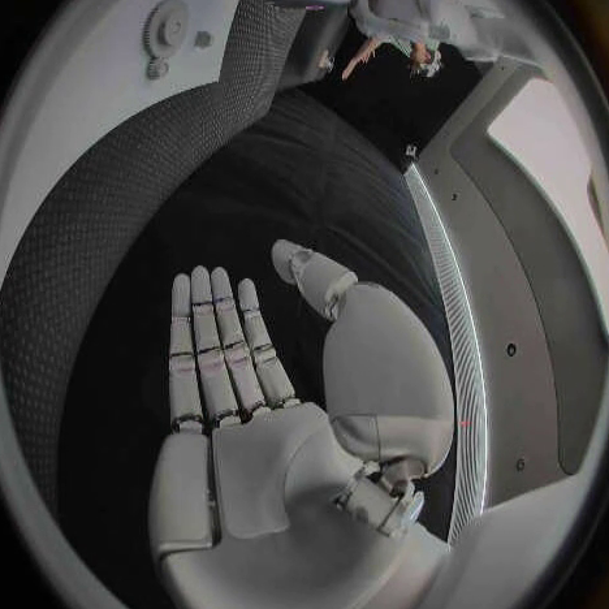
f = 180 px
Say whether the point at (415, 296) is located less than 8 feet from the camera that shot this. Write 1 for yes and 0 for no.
1
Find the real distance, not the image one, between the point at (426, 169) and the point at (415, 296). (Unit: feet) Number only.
7.5
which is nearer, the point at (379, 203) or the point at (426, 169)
point at (379, 203)
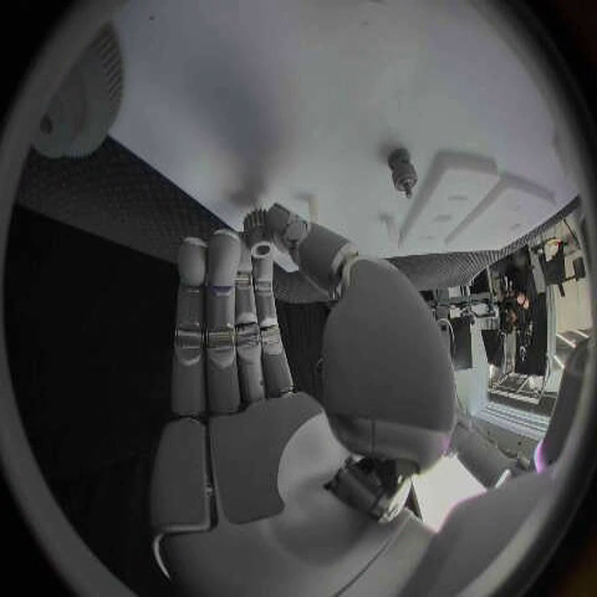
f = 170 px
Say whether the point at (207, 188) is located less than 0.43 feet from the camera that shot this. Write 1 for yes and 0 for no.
1
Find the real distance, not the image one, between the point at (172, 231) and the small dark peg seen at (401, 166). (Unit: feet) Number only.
0.6
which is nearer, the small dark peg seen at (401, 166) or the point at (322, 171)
small dark peg seen at (401, 166)
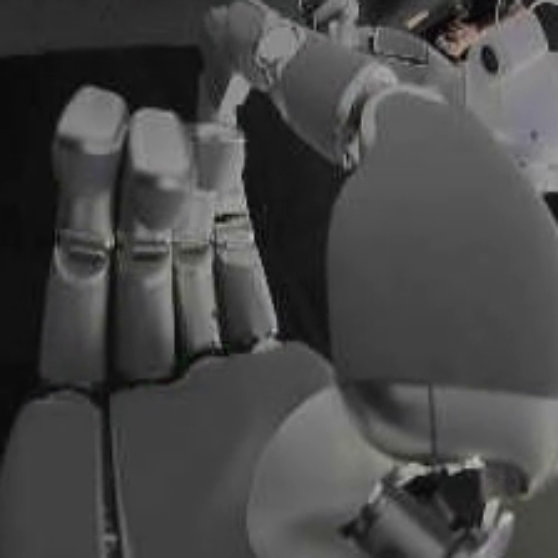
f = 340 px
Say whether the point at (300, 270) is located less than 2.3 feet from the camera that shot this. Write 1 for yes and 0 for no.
0
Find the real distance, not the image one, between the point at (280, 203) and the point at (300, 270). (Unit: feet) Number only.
0.7
